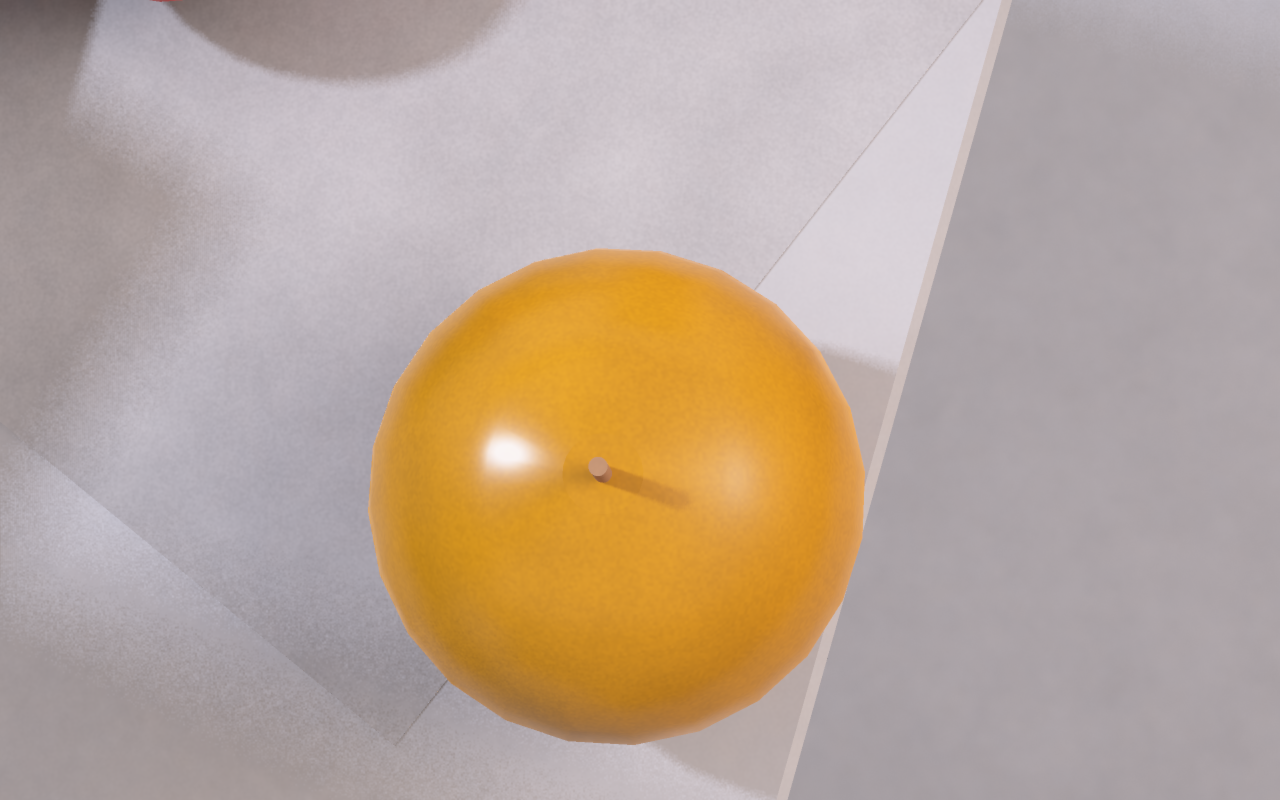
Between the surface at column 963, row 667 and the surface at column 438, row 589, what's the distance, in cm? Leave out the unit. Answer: 101.2
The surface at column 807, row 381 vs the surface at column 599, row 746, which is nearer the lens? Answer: surface at column 807, row 381
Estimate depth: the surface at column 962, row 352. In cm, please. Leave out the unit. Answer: 123.5
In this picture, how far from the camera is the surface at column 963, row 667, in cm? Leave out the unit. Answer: 120.4
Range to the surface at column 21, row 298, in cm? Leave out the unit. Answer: 31.0
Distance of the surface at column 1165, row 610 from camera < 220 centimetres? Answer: Yes.
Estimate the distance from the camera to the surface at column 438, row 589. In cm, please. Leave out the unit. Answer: 24.0
